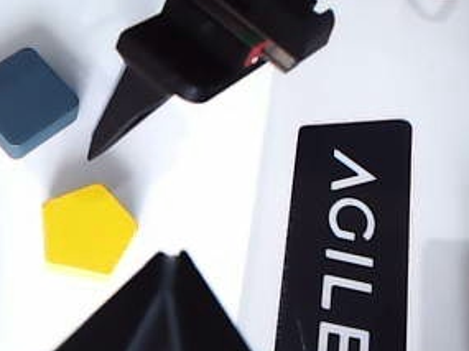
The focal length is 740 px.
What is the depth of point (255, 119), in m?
0.433
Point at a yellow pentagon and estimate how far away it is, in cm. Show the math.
Location: (89, 228)
Opposite edges: (45, 229), (135, 229)
Size in pixels = 135 − 45 = 90 px
Actual size ≈ 4.3 cm
Depth = focal length × actual size ÷ size in pixels = 740 × 4.3 ÷ 90 = 35.4 cm
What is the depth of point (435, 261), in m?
0.491
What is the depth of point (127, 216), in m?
0.369
